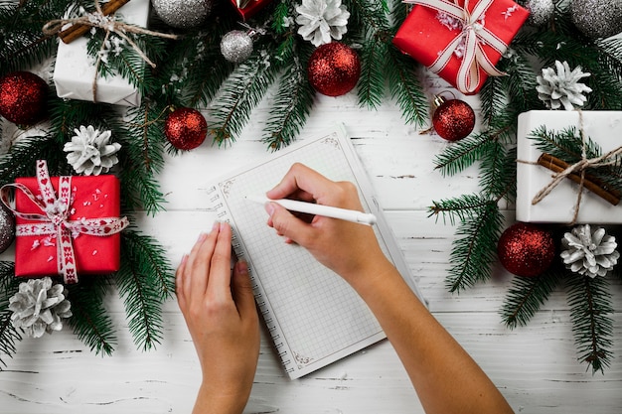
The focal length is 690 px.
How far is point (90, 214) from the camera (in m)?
0.715
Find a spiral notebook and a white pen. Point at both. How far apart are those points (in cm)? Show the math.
Spiral notebook: pixel (294, 272), depth ~ 76.5 cm
White pen: pixel (319, 209), depth ~ 64.5 cm
Offset across the image ~ 7.5 cm
Depth offset = 76.5 - 64.5 = 12.0 cm
Straight-line distance = sqrt(offset across the image**2 + depth offset**2) = sqrt(7.5**2 + 12.0**2) = 14.2 cm
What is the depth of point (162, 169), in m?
0.770
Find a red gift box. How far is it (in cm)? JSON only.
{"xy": [78, 212], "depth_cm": 71.6}
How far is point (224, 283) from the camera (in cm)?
73.8
